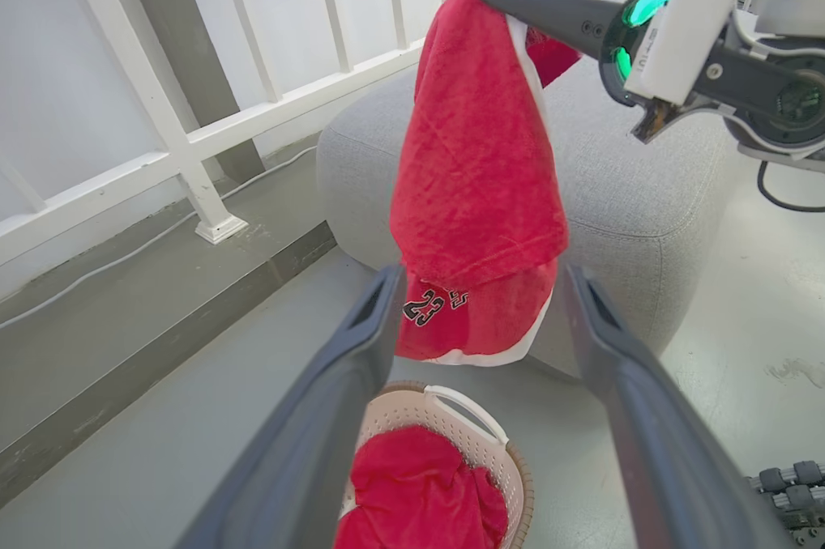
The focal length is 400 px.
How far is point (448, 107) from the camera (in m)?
0.21
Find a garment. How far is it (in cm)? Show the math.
Position in the image: (476, 216)
Endpoints: (399, 166), (555, 175)
Size in the image = √((555 - 399)² + (175 - 166)²) = 156 px
Real size ≈ 8.3 cm
Depth = focal length · real size / size in the image = 400 · 8.3 / 156 = 21.3 cm
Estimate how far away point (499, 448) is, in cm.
42.8
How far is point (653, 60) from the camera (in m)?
0.15
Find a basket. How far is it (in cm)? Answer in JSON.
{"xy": [408, 404], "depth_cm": 47.4}
